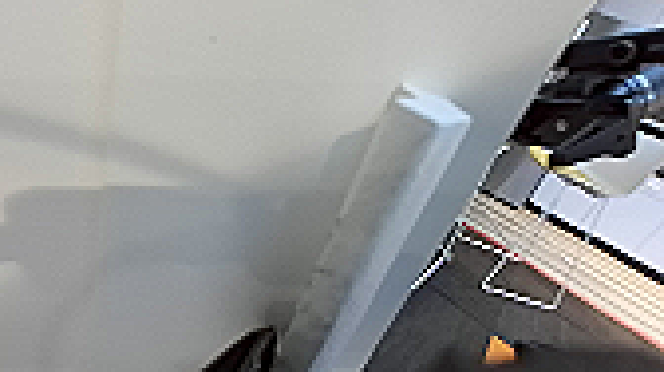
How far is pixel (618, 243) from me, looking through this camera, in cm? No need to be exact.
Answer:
307
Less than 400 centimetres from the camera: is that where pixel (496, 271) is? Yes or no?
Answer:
yes
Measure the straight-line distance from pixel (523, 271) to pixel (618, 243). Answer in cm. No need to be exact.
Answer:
138
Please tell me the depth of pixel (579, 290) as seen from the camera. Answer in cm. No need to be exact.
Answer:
238
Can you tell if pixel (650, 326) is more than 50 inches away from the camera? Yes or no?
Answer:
yes
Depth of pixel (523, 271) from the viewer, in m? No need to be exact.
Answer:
2.40
